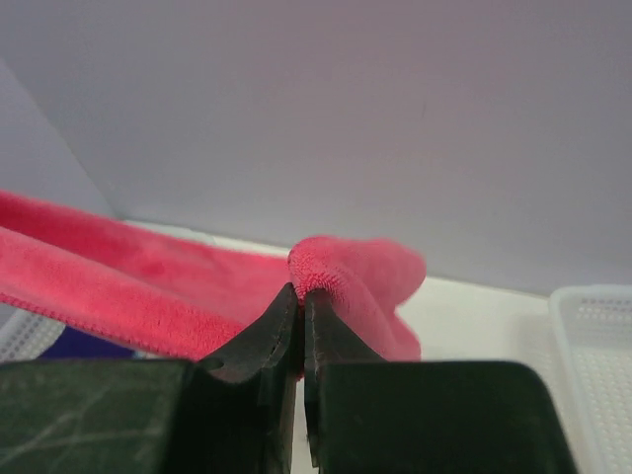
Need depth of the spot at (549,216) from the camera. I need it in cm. The spot at (549,216) sits about 52 cm away.
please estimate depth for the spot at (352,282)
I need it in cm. Around 15 cm.
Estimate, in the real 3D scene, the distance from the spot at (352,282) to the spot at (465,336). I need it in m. Approximately 0.52 m.
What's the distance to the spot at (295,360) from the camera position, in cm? The depth is 10 cm.
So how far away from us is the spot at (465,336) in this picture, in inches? Somewhere near 24 in.
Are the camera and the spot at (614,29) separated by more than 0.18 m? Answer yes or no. yes
